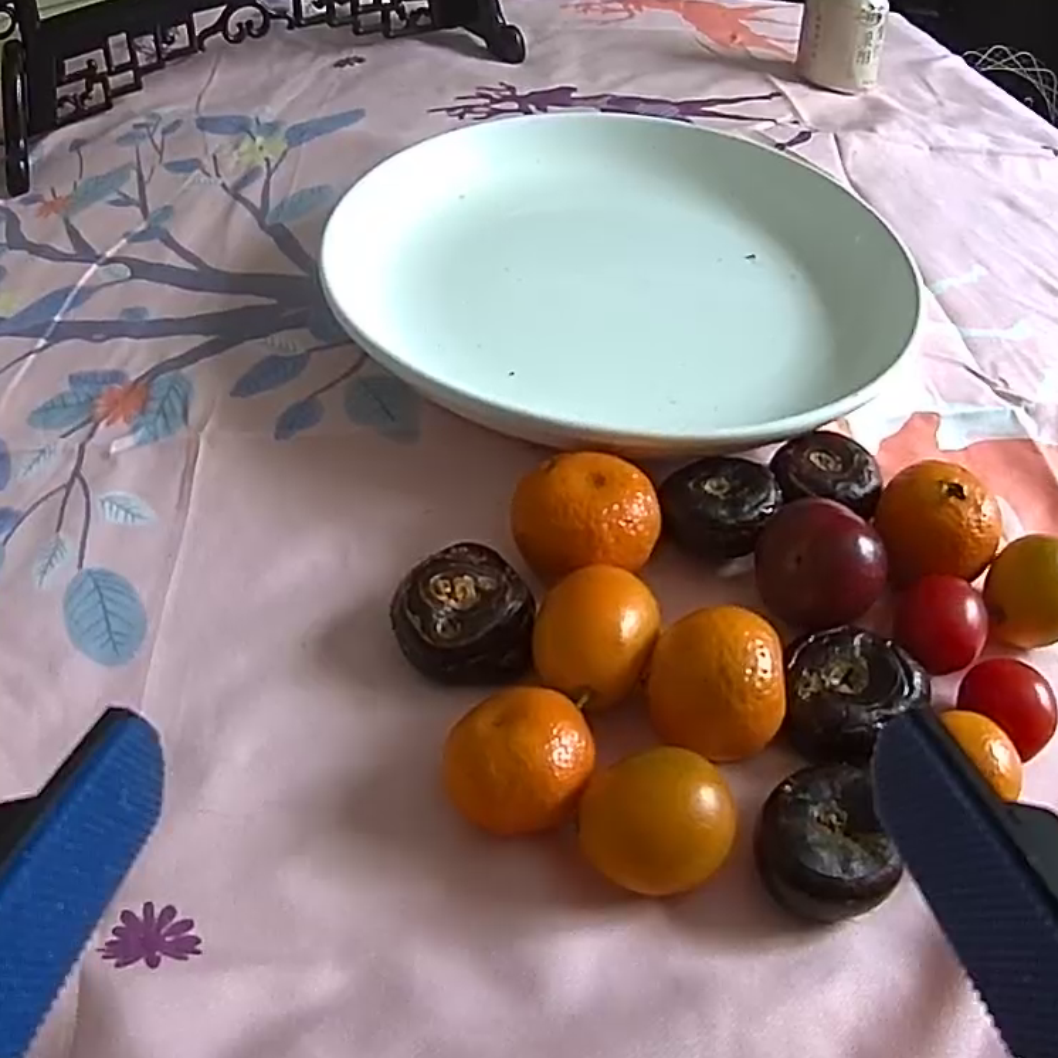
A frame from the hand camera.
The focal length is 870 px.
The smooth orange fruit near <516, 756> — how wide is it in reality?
approx. 1.5 in
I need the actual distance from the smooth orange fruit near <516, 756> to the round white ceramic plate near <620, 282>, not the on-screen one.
approx. 9.3 in
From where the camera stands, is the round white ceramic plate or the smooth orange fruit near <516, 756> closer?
the smooth orange fruit
